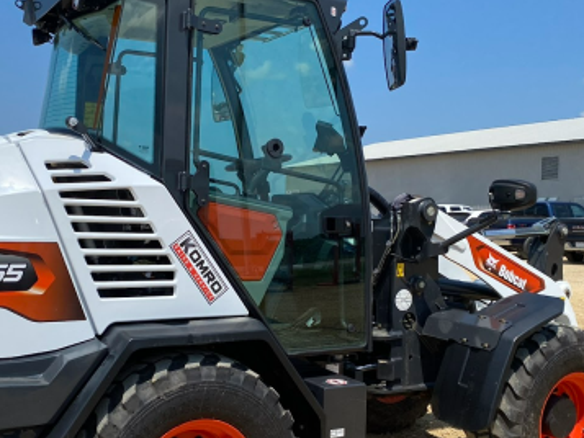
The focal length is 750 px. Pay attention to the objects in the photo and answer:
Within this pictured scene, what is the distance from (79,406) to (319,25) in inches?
86.8

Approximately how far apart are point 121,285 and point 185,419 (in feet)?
2.02

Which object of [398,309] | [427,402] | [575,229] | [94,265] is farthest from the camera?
[575,229]

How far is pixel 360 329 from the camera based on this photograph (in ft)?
13.1

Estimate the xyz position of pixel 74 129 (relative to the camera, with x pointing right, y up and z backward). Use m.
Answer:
(-1.03, 0.42, -3.48)

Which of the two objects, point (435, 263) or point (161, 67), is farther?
point (435, 263)

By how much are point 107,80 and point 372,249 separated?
5.47ft

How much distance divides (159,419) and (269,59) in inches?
71.8

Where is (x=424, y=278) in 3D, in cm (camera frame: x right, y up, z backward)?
(77, -35, -442)

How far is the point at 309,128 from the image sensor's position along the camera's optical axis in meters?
3.81

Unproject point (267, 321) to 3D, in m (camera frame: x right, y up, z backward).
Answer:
(-0.12, -0.50, -3.61)

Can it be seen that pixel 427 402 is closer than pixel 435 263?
No

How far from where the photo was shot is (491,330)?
410 centimetres

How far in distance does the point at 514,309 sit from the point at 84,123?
8.53 feet

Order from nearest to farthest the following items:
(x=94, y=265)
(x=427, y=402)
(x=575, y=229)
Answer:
1. (x=94, y=265)
2. (x=427, y=402)
3. (x=575, y=229)

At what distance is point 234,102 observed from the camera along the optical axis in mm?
3576

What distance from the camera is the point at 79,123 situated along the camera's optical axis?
11.5 ft

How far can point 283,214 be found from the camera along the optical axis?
369 cm

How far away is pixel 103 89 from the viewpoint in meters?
3.41

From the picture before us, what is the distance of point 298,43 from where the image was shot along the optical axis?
3802mm

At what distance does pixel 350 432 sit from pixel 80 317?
4.76 feet

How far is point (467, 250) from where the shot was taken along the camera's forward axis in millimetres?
4904

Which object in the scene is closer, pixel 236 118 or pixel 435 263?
pixel 236 118
